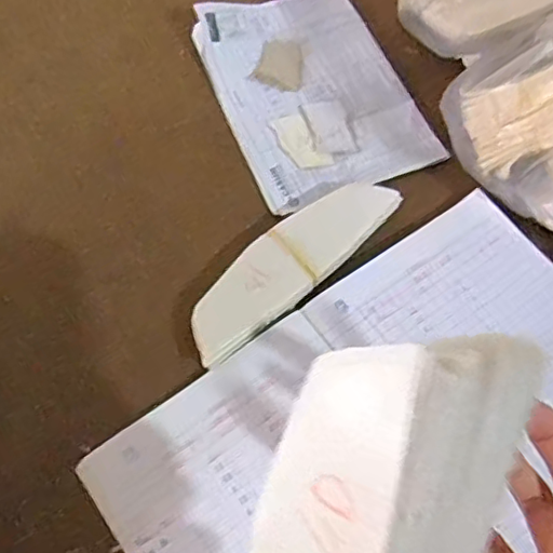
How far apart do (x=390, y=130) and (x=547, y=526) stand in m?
0.329

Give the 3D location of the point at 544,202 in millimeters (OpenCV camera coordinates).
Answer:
(190, -52, 460)

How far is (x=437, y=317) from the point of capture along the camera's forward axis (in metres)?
0.445

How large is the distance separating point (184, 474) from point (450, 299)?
212 millimetres

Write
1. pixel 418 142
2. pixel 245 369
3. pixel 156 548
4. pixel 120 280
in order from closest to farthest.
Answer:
pixel 156 548
pixel 245 369
pixel 120 280
pixel 418 142

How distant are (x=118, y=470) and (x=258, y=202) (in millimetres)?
215

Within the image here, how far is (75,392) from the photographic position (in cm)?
42.9

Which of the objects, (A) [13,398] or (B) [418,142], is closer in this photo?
(A) [13,398]

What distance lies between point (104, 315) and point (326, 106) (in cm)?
24.7

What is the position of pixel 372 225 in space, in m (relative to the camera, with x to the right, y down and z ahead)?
(0.068, -0.037, 0.466)

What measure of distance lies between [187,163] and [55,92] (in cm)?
12.9

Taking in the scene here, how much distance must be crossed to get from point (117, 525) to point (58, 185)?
0.254m

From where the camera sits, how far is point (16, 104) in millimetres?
532

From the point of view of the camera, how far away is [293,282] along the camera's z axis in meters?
0.446

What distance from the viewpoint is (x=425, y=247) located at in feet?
1.537

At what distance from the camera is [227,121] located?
1.736 feet

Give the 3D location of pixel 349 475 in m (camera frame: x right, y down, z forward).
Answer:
(0.021, 0.057, 0.186)

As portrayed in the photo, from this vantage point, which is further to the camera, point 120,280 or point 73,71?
point 73,71

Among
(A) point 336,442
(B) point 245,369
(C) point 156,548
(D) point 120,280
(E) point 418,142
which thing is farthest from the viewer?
(E) point 418,142

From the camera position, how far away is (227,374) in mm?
421

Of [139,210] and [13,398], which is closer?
[13,398]

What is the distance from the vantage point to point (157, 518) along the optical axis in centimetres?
38.8

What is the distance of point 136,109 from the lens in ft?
1.749
